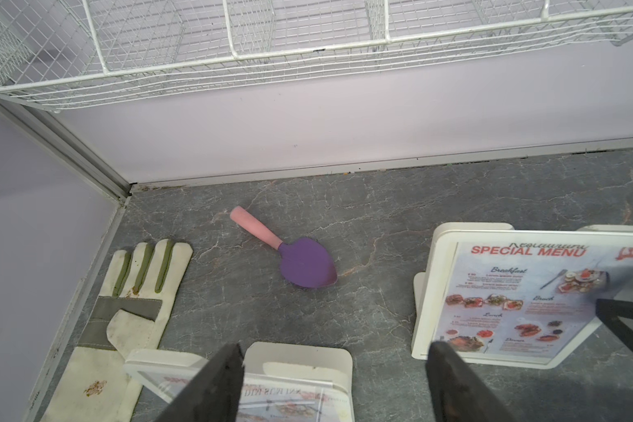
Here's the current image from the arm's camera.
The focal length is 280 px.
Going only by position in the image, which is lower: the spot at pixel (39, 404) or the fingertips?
the spot at pixel (39, 404)

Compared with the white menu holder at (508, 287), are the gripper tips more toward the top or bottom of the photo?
bottom

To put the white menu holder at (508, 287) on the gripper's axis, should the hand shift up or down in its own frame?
down

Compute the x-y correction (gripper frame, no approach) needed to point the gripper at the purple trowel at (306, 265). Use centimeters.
3.3 cm left, then 19.2 cm down

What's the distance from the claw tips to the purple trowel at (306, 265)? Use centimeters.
approx. 34.7 cm

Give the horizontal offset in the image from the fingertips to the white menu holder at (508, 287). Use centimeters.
16.0 cm right

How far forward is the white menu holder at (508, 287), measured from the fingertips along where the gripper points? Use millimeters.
approx. 124 mm

